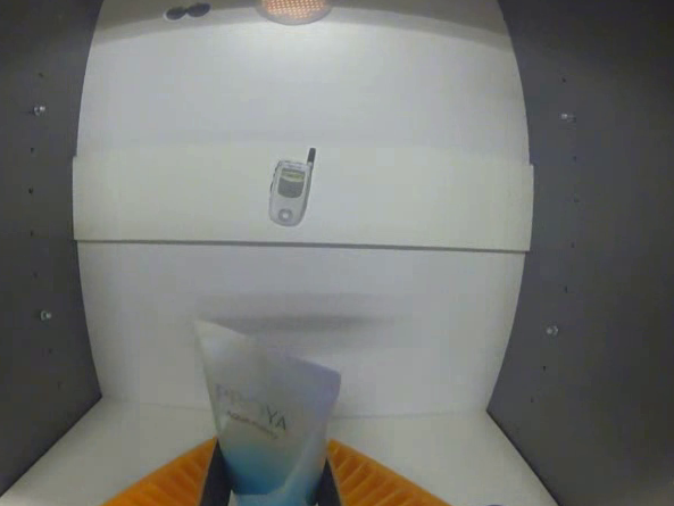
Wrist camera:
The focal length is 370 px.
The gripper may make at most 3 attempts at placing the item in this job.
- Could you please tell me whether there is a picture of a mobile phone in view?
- Yes, there is a picture of a mobile phone in view.
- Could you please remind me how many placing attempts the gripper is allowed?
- The gripper is allowed at most 3 placing attempts.
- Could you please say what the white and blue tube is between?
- The white and blue tube is between the orange fingers of the gripper.
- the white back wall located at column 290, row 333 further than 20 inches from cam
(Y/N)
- N
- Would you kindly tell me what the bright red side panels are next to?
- The side panels are grey, not red; they're next to the white back wall.
